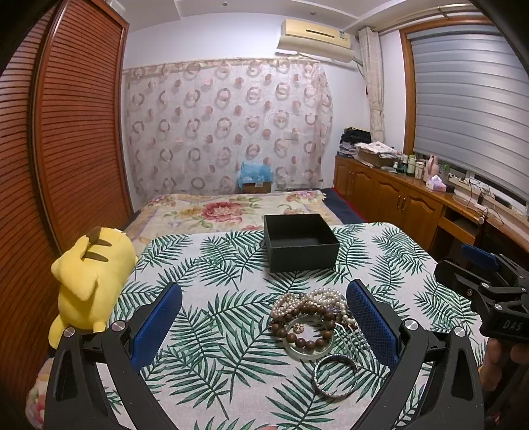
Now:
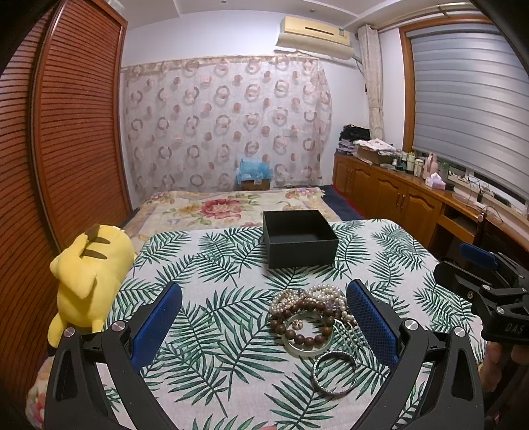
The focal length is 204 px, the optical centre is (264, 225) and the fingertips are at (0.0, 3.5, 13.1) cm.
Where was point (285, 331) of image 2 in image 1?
[287, 335]
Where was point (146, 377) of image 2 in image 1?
[147, 380]
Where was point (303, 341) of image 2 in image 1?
[303, 345]
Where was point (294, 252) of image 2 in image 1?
[295, 256]
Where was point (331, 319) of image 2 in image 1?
[331, 323]
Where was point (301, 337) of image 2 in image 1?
[301, 341]
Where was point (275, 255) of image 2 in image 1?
[276, 259]
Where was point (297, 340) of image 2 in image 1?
[298, 344]
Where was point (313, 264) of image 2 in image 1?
[314, 267]
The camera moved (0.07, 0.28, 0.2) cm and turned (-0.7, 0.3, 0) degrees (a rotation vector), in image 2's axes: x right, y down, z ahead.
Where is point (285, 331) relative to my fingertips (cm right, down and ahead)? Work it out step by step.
In image 1: (287, 335)
Lens distortion: too large to triangulate
Depth by eye ≈ 23.1 cm
Right of the camera ≈ 2.7 cm
Down from the camera ≈ 13.4 cm
Offset = (right, down, depth) - fingertips = (2.7, 13.4, 23.1) - (0.0, 3.5, 13.1) = (2.7, 9.9, 10.0) cm
Would closing now pinch that exact spot? no
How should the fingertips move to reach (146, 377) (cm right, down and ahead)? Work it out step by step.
In image 1: (147, 380)
Lens distortion: too large to triangulate
Depth by eye ≈ 16.5 cm
Right of the camera ≈ -14.5 cm
Down from the camera ≈ 18.8 cm
Offset = (right, down, depth) - fingertips = (-14.5, 18.8, 16.5) - (0.0, 3.5, 13.1) = (-14.5, 15.3, 3.4) cm
Would closing now pinch that exact spot? no
